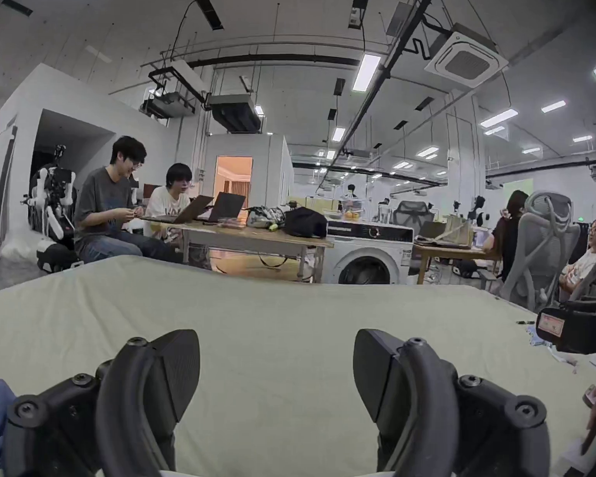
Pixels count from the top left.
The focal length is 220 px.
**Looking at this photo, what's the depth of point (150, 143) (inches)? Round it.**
172 inches

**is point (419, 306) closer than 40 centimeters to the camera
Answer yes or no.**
No

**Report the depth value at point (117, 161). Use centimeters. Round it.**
103 centimeters

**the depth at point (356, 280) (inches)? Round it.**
56 inches

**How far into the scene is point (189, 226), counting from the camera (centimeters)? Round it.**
107 centimeters

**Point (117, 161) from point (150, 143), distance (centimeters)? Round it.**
461 centimeters

